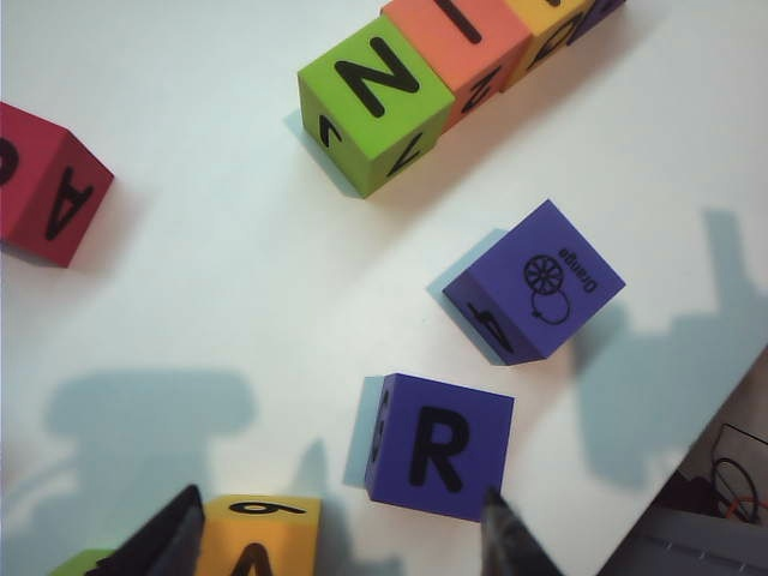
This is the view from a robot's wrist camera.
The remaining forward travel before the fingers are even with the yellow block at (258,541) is 6.7 cm.
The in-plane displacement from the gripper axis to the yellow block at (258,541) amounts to 4.2 cm left and 10.0 cm down.
